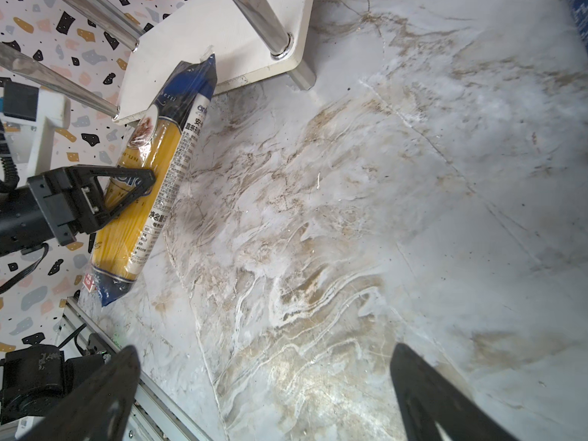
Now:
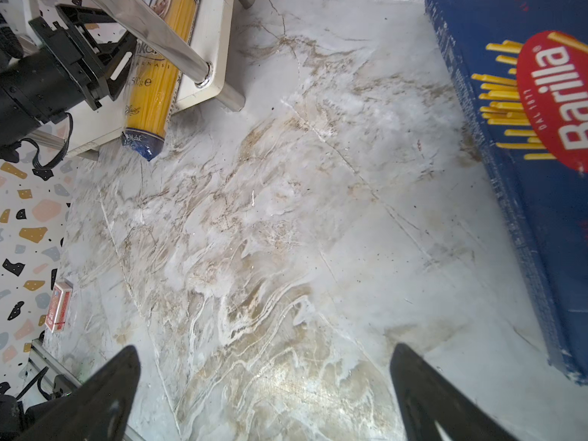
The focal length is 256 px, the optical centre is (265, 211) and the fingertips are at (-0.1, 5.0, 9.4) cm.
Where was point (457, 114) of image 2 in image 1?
out of view
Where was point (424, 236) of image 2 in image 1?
[533, 238]
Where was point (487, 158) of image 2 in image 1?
out of view
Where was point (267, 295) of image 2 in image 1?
[329, 282]
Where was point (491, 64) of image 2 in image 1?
out of view
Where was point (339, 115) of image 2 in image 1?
[431, 99]
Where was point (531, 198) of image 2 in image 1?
out of view
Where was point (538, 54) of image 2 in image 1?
out of view
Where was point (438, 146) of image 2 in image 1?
[560, 140]
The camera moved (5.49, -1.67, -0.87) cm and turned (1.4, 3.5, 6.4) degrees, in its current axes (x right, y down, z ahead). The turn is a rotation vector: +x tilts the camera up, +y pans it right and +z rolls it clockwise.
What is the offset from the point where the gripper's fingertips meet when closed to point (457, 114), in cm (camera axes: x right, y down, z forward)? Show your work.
Same point in image 1: out of view, so can't triangulate
Depth ≈ 20.4 cm
Right of the camera ≈ 15.3 cm
Down from the camera ≈ -7.2 cm
From the fingertips = (right, down, depth) - fingertips = (15.3, -7.2, 20.4) - (-0.1, 5.0, 9.4) = (15.4, -12.2, 11.0) cm
Is that point where the fingertips would close? no
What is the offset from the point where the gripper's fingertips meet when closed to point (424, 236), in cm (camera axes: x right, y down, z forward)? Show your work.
Same point in image 1: (533, 238)
Lens distortion: small
Corrected for the turn = (533, 238) rotated by (-1.4, -3.5, -6.4) degrees = (504, 215)
Disparity in x = 504 - 424 = 80 px
Pixels from centre = 504 - 265 = 239 px
Depth = (focal length × move right - pixels from centre × move ahead) / disparity = (256 × 5.49 - 239 × (-0.87)) / 80 = (1405.44 - (-207.93)) / 80 = 1613.37 / 80 = 20.2 cm
Right of the camera ≈ 12.5 cm
Down from the camera ≈ 1.8 cm
From the fingertips = (right, down, depth) - fingertips = (12.5, 1.8, 20.2) - (-0.1, 5.0, 9.4) = (12.6, -3.2, 10.8) cm
Is that point where the fingertips would close? no
